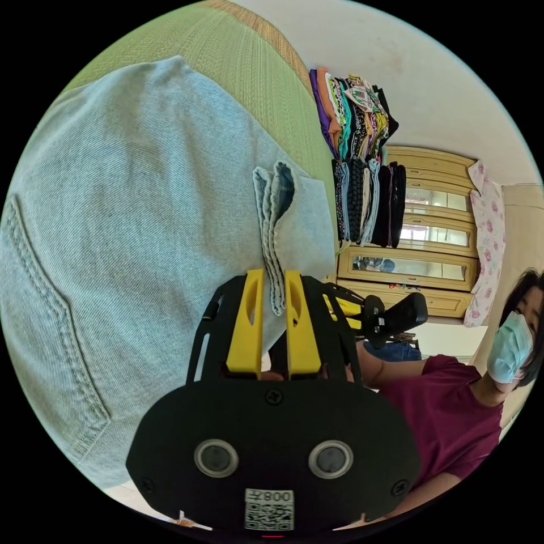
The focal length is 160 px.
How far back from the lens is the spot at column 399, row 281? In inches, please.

67.3 in

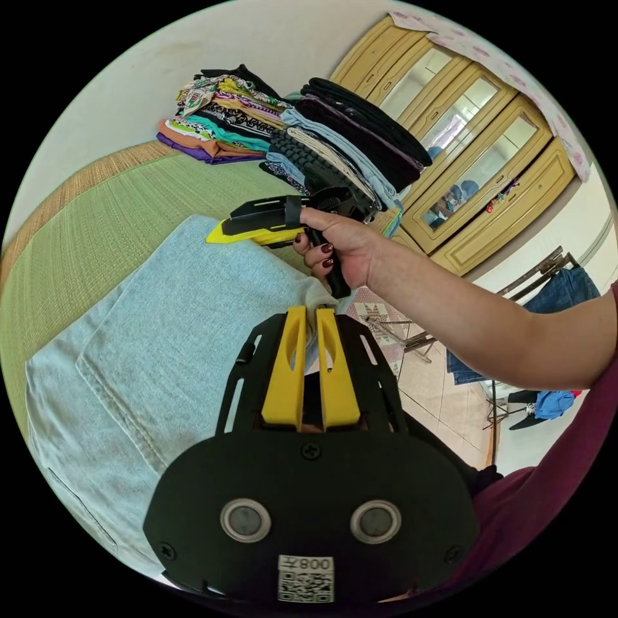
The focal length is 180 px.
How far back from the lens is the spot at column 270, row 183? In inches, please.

22.1 in

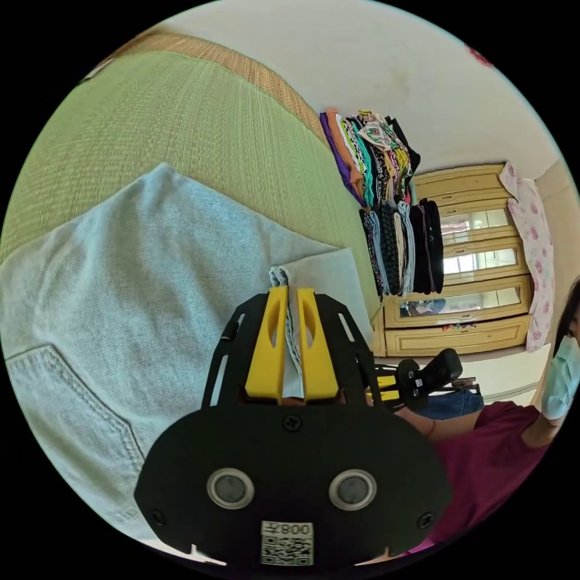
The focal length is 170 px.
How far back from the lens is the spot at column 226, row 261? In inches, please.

7.9 in

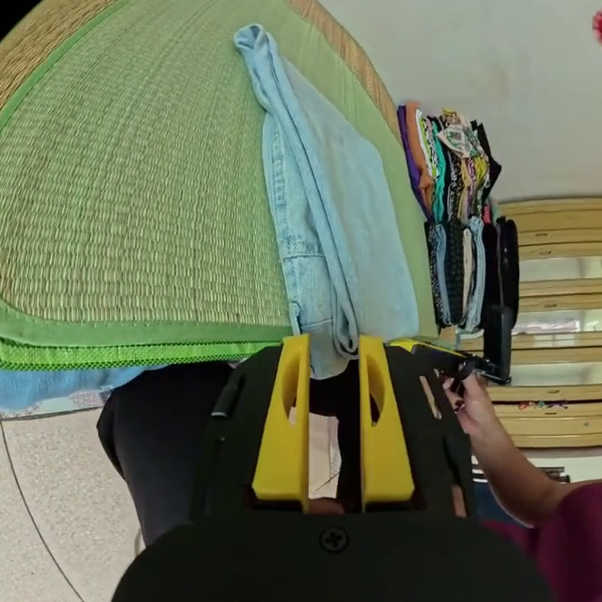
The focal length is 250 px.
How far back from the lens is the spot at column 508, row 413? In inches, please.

60.8 in

